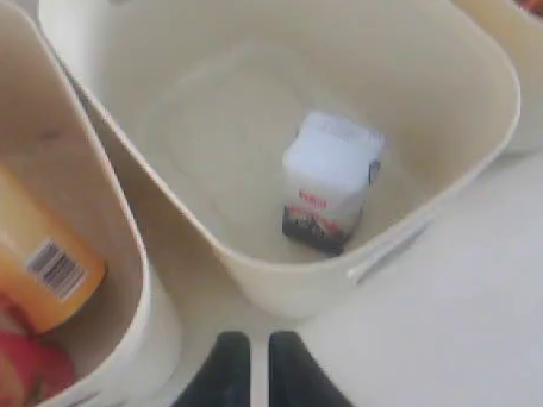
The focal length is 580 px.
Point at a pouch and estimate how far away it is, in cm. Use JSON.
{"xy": [329, 181], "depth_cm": 32.5}
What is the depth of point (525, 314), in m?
0.392
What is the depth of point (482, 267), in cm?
40.5
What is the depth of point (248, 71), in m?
0.471
